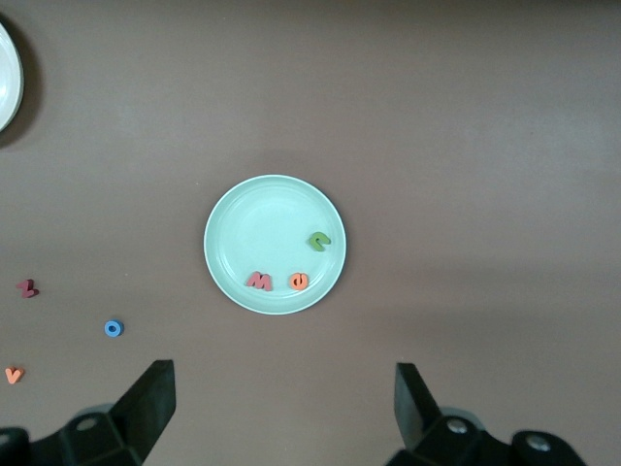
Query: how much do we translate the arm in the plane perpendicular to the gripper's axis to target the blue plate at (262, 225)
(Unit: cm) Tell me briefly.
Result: Approximately 5.8 cm left and 2.8 cm up.
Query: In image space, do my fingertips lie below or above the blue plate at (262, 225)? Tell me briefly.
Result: The fingertips appear below the blue plate at (262, 225) in the shot.
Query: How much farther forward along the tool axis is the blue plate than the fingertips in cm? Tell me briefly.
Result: Approximately 38.1 cm.
